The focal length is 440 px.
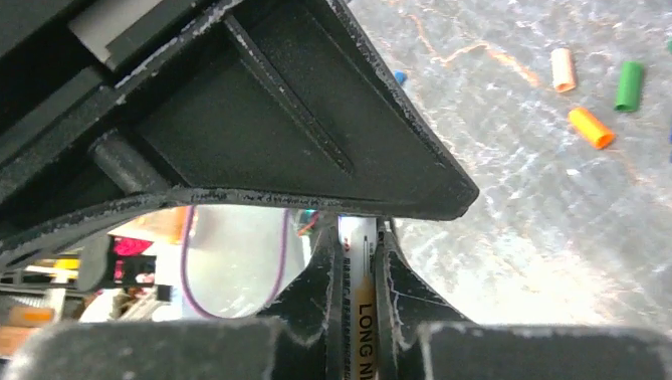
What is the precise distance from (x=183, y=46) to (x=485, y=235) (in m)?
0.27

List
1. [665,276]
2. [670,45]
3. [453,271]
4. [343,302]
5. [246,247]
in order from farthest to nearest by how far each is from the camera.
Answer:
[246,247], [453,271], [670,45], [665,276], [343,302]

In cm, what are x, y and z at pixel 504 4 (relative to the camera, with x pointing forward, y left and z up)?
(34.6, -13.9, 15.2)

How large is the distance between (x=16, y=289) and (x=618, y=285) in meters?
3.88

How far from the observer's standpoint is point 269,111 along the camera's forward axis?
11.1cm

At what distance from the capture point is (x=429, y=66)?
0.40m

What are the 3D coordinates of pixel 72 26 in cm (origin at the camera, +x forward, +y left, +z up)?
(9.1, 5.3, 3.3)

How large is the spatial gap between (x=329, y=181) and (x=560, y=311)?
0.704ft

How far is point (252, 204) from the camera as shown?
111 millimetres

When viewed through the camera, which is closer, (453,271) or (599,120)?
(599,120)

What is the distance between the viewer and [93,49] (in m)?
0.09

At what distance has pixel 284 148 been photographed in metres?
0.11

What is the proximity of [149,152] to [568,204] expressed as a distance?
255 mm

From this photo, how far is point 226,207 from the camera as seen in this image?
66.4cm

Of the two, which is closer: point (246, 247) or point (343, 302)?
point (343, 302)

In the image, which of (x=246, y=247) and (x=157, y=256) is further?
(x=157, y=256)

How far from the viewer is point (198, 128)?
0.11 m

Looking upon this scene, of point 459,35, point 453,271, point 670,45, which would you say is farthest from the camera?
point 459,35

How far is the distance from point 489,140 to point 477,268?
0.325 ft

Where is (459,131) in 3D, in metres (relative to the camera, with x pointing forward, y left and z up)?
(0.353, -0.103, 0.049)

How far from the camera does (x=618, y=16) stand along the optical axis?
0.27 m

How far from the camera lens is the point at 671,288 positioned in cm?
21.6
